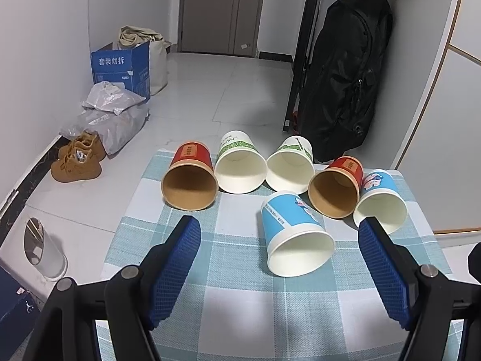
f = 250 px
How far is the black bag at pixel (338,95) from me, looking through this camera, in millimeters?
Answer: Its depth is about 583 mm.
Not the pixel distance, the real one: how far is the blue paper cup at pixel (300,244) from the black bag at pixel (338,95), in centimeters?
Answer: It's about 41.7 cm.
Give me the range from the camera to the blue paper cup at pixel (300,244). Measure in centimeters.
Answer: 27.1 cm, roughly.
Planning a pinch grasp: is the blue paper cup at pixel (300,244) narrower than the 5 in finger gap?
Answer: Yes.
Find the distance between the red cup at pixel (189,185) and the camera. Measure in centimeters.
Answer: It's 32.9 cm away.
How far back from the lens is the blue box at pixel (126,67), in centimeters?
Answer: The depth is 110.4 cm.
